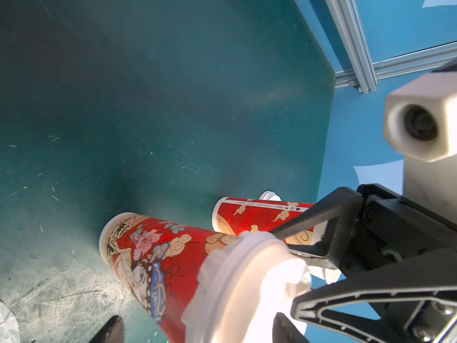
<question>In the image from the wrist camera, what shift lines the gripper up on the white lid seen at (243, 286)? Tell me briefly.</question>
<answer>Approximately 0.8 in to the right and 0.3 in up.</answer>
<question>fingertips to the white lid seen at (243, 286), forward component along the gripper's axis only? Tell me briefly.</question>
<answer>0.3 in from the fingertips.</answer>
